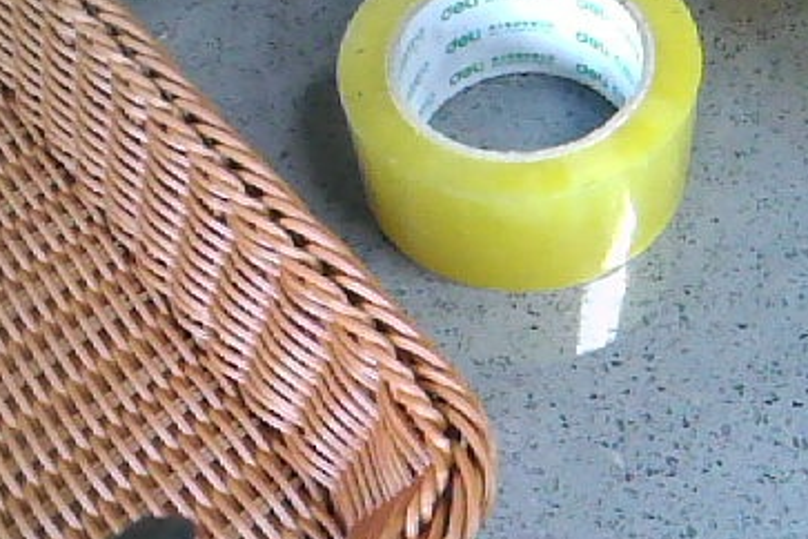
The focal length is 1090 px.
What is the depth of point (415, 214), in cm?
32.9
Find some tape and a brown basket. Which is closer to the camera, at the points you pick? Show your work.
Tape: pixel (473, 12), depth ≈ 36.8 cm
Brown basket: pixel (105, 328), depth ≈ 32.4 cm
Depths: 32.4 < 36.8
Closer: brown basket
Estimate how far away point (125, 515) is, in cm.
29.3
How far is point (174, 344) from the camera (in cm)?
32.2
